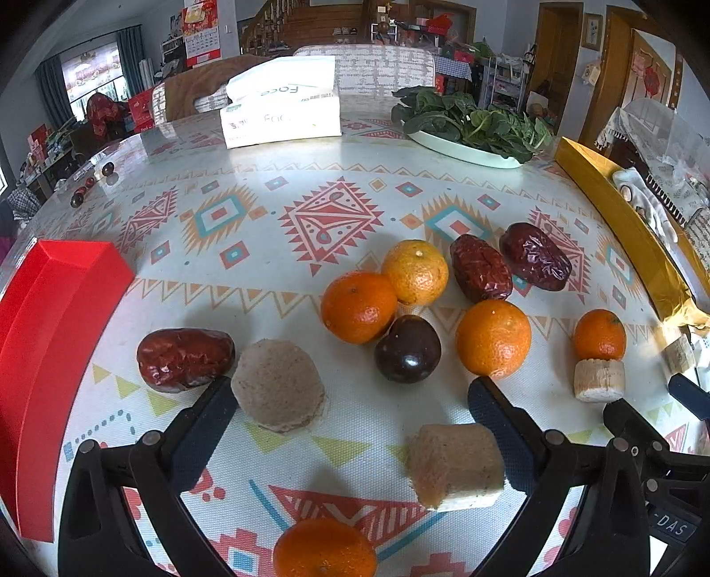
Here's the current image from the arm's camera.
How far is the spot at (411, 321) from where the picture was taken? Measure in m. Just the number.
0.108
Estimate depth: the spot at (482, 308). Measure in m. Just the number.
0.105
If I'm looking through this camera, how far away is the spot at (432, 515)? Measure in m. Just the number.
0.080
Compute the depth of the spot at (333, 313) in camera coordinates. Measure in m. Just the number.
0.110
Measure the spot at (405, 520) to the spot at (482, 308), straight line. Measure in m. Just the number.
0.093
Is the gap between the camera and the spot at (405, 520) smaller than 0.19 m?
yes
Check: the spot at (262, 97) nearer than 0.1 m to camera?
no
